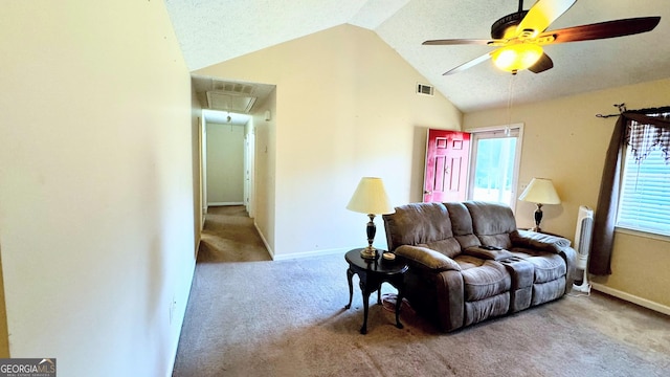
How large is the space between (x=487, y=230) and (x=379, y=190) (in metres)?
1.76

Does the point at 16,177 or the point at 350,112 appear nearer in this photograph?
the point at 16,177

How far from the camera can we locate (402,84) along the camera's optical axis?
14.9 ft

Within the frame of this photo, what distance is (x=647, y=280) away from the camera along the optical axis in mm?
2945

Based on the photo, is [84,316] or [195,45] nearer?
[84,316]

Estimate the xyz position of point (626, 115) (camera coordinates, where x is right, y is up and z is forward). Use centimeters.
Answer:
(317, 79, 303)

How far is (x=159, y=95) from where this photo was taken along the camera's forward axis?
5.24 ft

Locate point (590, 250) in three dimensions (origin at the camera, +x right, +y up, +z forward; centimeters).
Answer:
(302, -74, 329)

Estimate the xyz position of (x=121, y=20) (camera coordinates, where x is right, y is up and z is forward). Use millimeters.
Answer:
(-772, 609, 1009)

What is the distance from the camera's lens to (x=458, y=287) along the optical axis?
7.51 feet

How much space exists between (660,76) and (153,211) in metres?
4.63

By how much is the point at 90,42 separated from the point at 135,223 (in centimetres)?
69

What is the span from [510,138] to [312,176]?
321cm

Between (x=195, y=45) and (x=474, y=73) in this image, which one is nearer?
(x=195, y=45)

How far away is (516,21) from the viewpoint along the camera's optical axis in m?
1.87

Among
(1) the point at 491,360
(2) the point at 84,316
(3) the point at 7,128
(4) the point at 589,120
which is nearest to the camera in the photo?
(3) the point at 7,128

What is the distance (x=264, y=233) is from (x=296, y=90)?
2360 millimetres

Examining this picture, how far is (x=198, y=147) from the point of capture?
14.2 ft

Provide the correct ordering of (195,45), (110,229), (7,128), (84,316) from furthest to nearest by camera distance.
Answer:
(195,45), (110,229), (84,316), (7,128)

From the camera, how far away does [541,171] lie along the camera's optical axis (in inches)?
155

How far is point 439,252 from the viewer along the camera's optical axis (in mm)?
2740

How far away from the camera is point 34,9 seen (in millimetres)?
541

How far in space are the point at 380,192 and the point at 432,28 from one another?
2.54 metres
